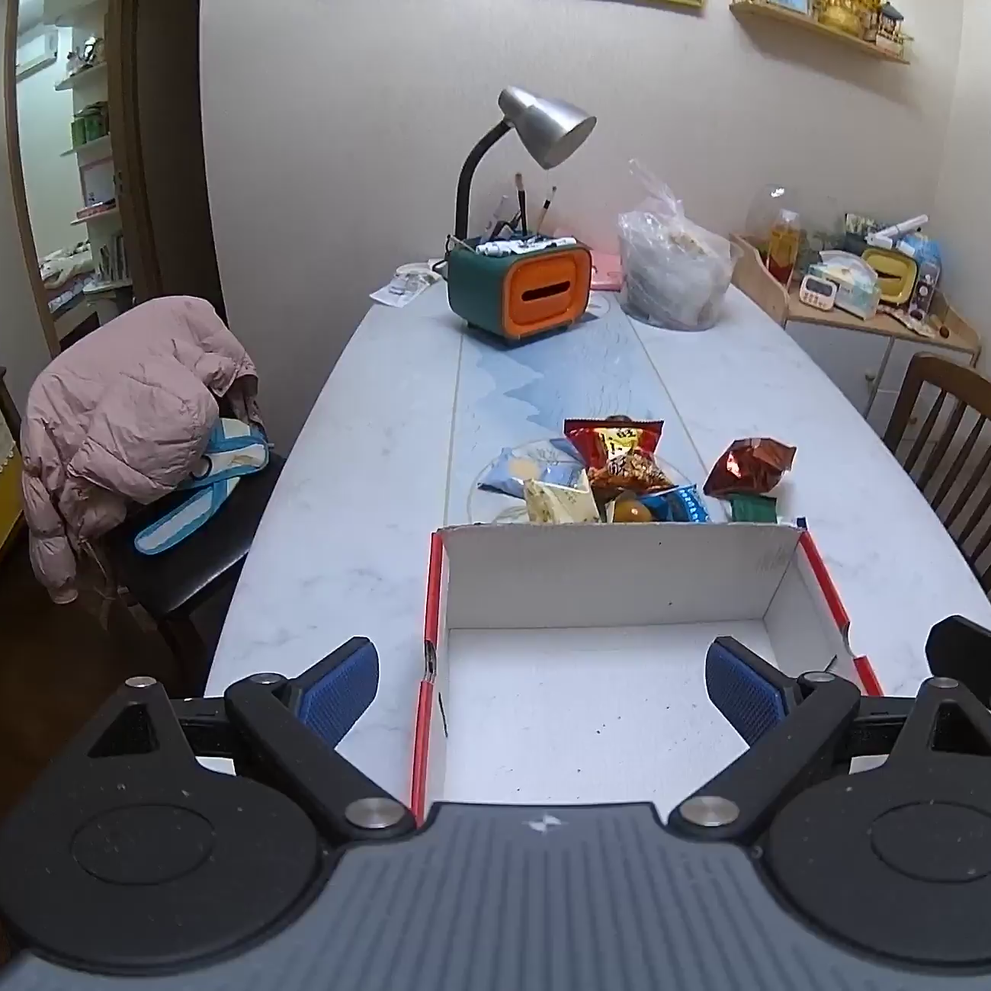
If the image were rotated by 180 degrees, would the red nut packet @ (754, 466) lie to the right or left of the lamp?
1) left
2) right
1
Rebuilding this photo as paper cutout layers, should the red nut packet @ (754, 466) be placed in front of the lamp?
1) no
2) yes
2
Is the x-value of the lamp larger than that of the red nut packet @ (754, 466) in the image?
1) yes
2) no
2
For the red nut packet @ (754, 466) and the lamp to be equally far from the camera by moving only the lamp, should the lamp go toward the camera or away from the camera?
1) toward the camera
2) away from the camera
1
